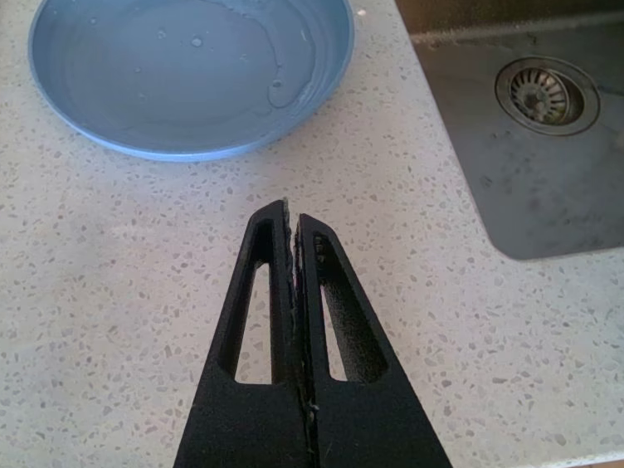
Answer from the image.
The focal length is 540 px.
What's the camera-distance offset of the spot at (362,62) beyond the spot at (7,149)?
A) 5.7 cm
B) 3.2 cm
C) 10.2 cm
-> A) 5.7 cm
From the spot at (106,458), how far is the plate seen at (192,45)?
A) 12.3 cm
B) 26.7 cm
C) 18.1 cm
D) 8.3 cm
-> B) 26.7 cm
I want to know how far the plate seen at (192,45) is from the camera.
A) 61.4 cm
B) 36.6 cm
-> B) 36.6 cm
Is the gap between the camera and the spot at (525,154) smaller than 100 cm?
A) No
B) Yes
-> B) Yes
Checking: how far is the spot at (437,36) from my camera right now?
A) 48.3 cm
B) 23.0 cm
C) 69.9 cm
D) 33.3 cm
-> C) 69.9 cm
closest to cam between the spot at (224,27) and the spot at (461,326)?
A) the spot at (461,326)
B) the spot at (224,27)
-> A) the spot at (461,326)
